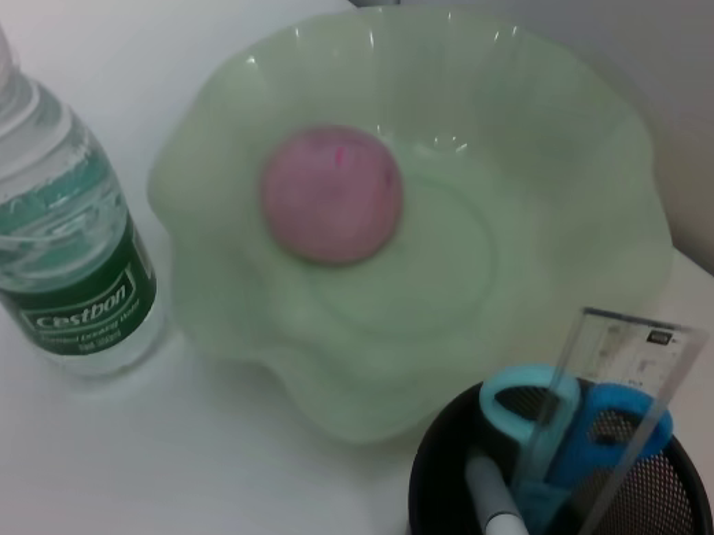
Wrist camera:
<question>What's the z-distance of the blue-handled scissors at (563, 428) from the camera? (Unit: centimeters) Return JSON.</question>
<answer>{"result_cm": 23.2}</answer>
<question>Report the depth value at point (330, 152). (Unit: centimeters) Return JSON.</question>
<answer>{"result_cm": 35.5}</answer>
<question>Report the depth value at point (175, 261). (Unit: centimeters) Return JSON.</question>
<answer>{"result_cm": 32.6}</answer>
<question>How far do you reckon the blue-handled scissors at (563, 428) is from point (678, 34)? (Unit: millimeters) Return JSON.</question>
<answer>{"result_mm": 180}</answer>
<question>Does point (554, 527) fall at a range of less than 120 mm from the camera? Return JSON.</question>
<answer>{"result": false}</answer>
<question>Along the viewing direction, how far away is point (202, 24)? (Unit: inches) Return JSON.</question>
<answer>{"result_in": 18.3}</answer>
